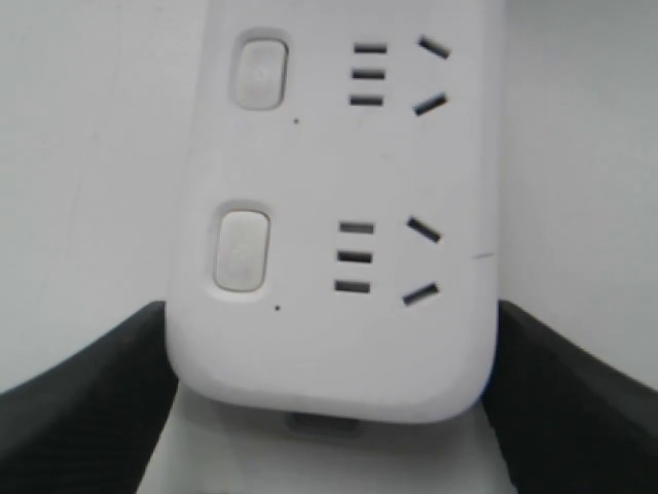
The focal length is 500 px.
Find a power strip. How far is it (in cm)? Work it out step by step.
Location: (332, 292)
Opposite edges: (184, 205), (496, 212)
Size in the image = √((496 − 184)² + (212 − 205)²) = 312 px
Real size ≈ 6.8 cm
Depth = focal length × real size ÷ size in the image = 500 × 6.8 ÷ 312 = 10.9 cm
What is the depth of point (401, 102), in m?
0.11
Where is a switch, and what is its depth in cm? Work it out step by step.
Location: (243, 228)
Opposite edges: (237, 290), (246, 211)
Size in the image = √((246 − 237)² + (290 − 211)²) = 80 px
Real size ≈ 1.7 cm
Depth = focal length × real size ÷ size in the image = 500 × 1.7 ÷ 80 = 10.6 cm
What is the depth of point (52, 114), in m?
0.16
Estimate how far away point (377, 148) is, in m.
0.11
